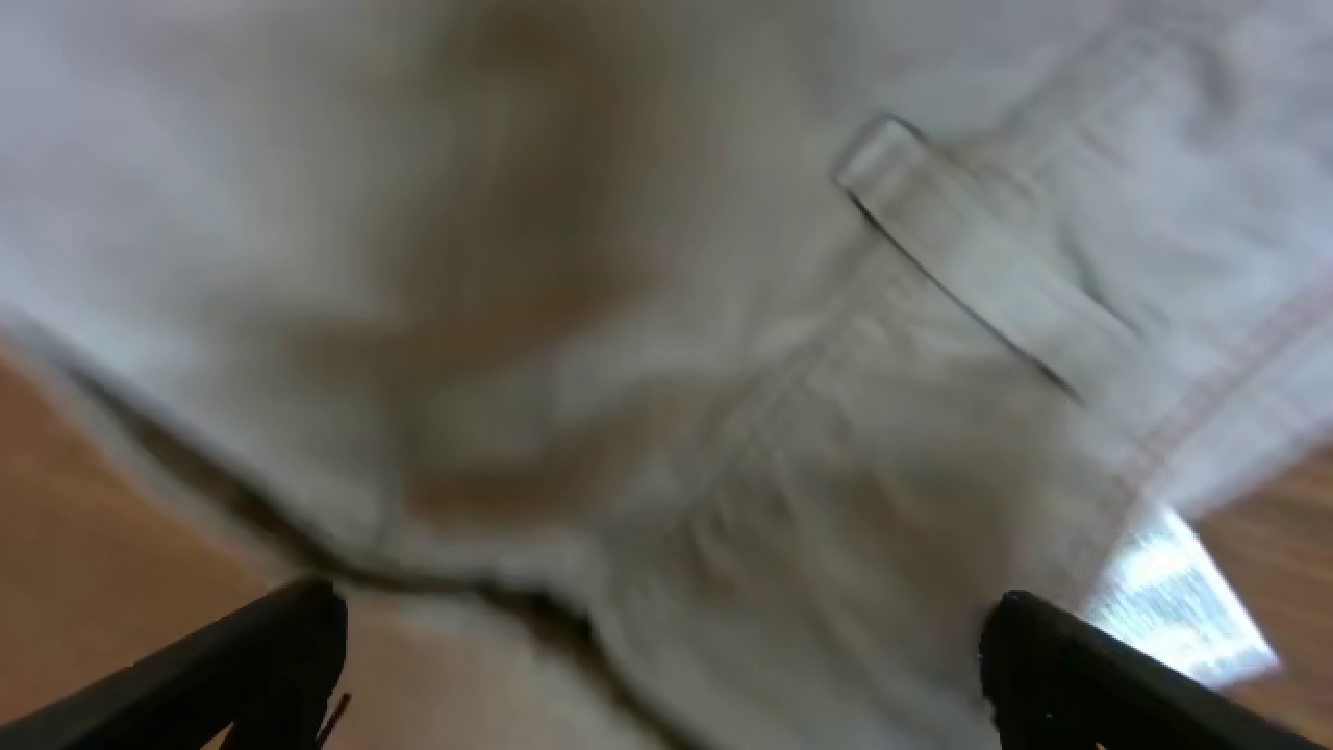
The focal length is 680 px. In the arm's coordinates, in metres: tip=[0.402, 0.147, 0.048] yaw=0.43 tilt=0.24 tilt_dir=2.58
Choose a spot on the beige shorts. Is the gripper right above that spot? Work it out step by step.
Beige shorts: pixel (688, 357)
Where the gripper would land: (700, 457)
Offset right in the image ≈ -0.003 m
Offset up in the image ≈ 0.022 m
Image right, in the arm's axes = (cos(yaw), sin(yaw)) = (cos(0.43), sin(0.43)) = (0.909, 0.417)
Image up, in the arm's axes = (-sin(yaw), cos(yaw)) = (-0.417, 0.909)
Move = offset right × image right + offset up × image up = -0.003 × (0.909, 0.417) + 0.022 × (-0.417, 0.909) = (-0.012, 0.019) m
Target = tip + move = (0.402, 0.147) + (-0.012, 0.019) = (0.390, 0.166) m
Length of the move = √((-0.012)² + 0.019²) = 0.022 m
Lined up (within 0.02 m)? 0.022 ≥ 0.02, so no
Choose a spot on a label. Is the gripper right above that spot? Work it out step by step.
Label: pixel (1177, 594)
Where the gripper would land: (700, 457)
Offset right in the image ≈ 0.103 m
Offset up in the image ≈ -0.023 m
Image right, in the arm's axes = (cos(yaw), sin(yaw)) = (cos(0.43), sin(0.43)) = (0.909, 0.417)
Image up, in the arm's axes = (-sin(yaw), cos(yaw)) = (-0.417, 0.909)
Move = offset right × image right + offset up × image up = 0.103 × (0.909, 0.417) + (-0.023) × (-0.417, 0.909) = (0.103, 0.022) m
Target = tip + move = (0.402, 0.147) + (0.103, 0.022) = (0.505, 0.169) m
Length of the move = √(0.103² + 0.022²) = 0.105 m
Lined up (within 0.02 m)? 0.105 ≥ 0.02, so no
